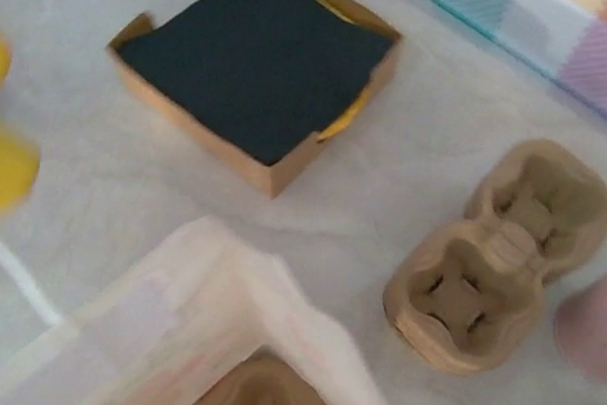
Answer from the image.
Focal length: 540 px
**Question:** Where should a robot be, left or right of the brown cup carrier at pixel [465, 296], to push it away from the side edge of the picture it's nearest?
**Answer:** right

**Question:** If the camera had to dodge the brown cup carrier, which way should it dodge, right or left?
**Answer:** left

